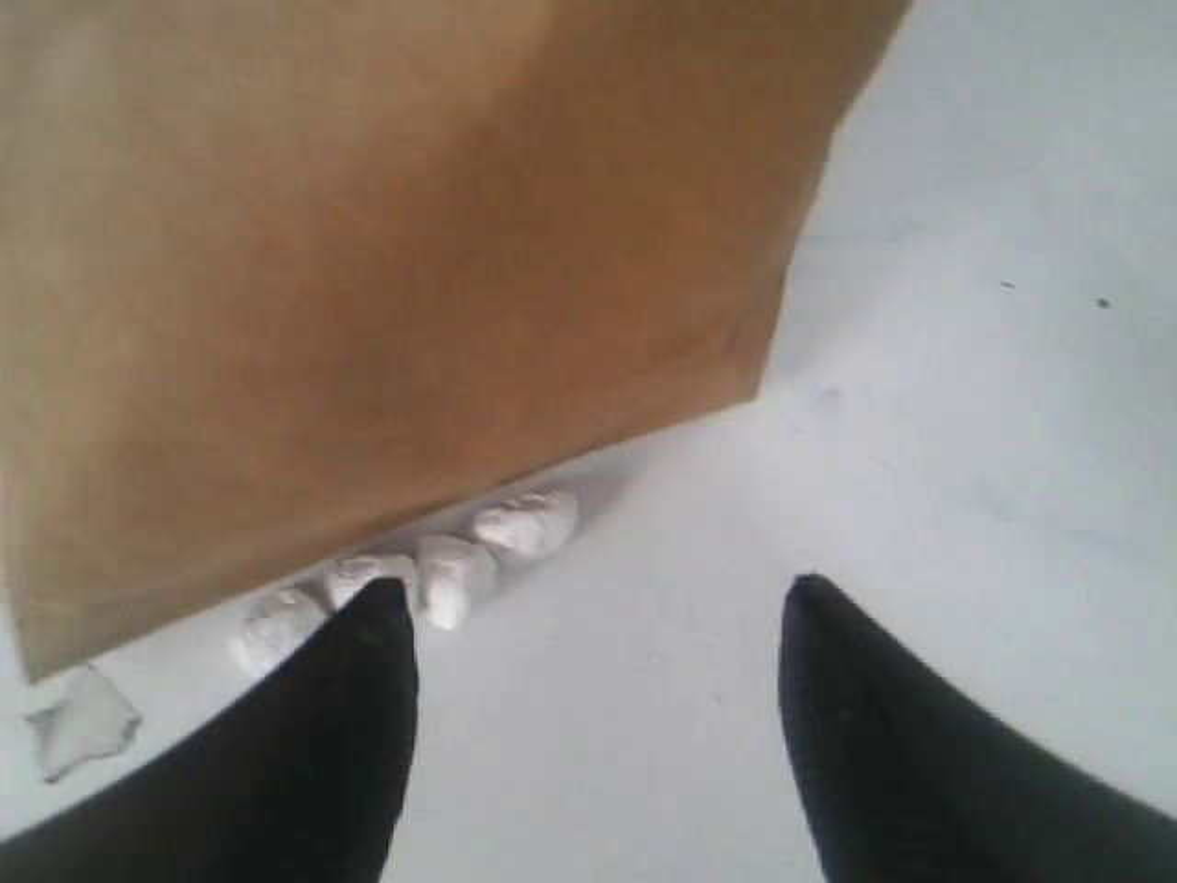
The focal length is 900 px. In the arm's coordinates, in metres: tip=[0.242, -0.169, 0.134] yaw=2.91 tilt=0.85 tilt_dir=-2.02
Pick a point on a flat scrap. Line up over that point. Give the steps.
Flat scrap: at (74, 718)
Going straight down, the gripper lands at: (474, 742)
Error right in the picture ~ -0.092 m
Error up in the picture ~ 0.003 m
Picture right, in the arm's axes = (cos(yaw), sin(yaw)) = (cos(2.91), sin(2.91)) = (-0.973, 0.230)
Picture up, in the arm's axes = (-sin(yaw), cos(yaw)) = (-0.230, -0.973)
Move = error right * picture right + error up * picture up = -0.092 * (-0.973, 0.230) + 0.003 * (-0.230, -0.973) = (0.089, -0.024) m
New position = tip + move = (0.242, -0.169) + (0.089, -0.024) = (0.331, -0.193) m
Length of the move = sqrt(0.089**2 + (-0.024)**2) = 0.092 m
Lined up to begin with (within 0.02 m)? 0.092 >= 0.02, so no
